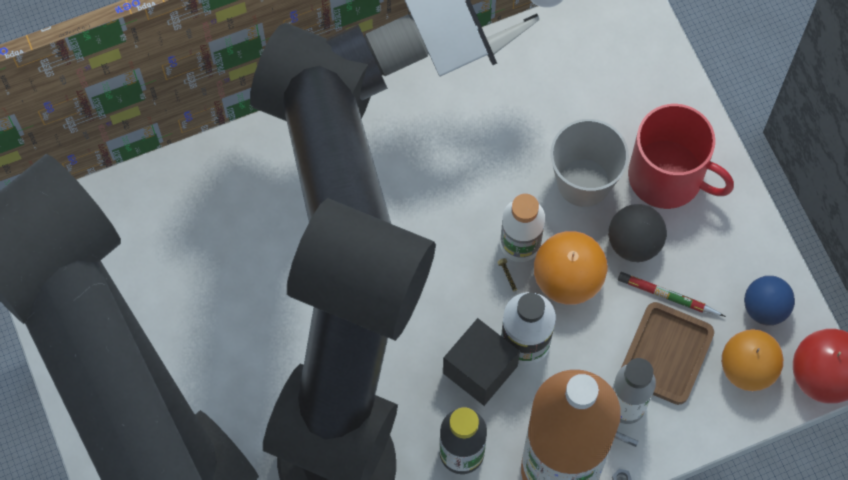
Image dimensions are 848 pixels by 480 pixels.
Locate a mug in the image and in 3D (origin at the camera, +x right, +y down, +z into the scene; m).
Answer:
[675, 152], at (0.297, -0.103, 2.189)

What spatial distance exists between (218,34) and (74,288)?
0.757m

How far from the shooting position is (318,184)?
1.788m

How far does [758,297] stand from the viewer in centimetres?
207.4

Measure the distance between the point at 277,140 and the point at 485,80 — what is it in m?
0.260

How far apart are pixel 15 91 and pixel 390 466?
60.7cm

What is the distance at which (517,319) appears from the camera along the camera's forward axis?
6.591 ft

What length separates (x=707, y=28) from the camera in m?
3.133

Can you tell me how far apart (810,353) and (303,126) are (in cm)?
61.5

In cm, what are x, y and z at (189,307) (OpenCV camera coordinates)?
(-26.9, 7.7, 212.4)

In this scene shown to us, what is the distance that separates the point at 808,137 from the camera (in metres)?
2.873

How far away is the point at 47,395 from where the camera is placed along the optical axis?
2.087 metres

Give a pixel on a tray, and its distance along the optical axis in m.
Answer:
[671, 349], 2.102 m

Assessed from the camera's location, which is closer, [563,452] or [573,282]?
[563,452]

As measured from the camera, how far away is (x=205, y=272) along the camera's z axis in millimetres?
2139

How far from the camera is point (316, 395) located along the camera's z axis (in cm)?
181.1

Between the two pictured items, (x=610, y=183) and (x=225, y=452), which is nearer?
(x=225, y=452)

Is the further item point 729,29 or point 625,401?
point 729,29

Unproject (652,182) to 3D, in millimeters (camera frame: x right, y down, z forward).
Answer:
(260, -65, 2111)
